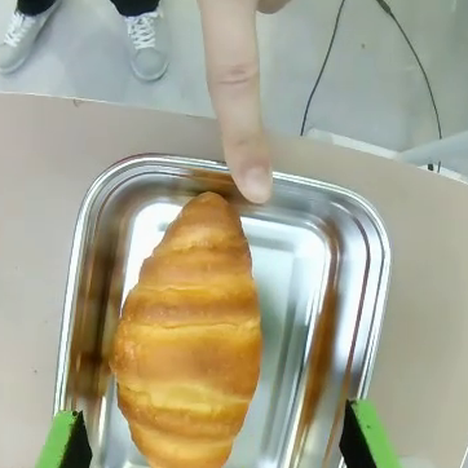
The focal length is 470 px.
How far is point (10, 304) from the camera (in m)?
0.233
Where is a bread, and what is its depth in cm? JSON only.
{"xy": [185, 360], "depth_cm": 18.7}
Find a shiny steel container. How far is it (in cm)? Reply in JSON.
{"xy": [317, 241], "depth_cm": 22.7}
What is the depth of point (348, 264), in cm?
20.7
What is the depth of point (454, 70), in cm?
105.9
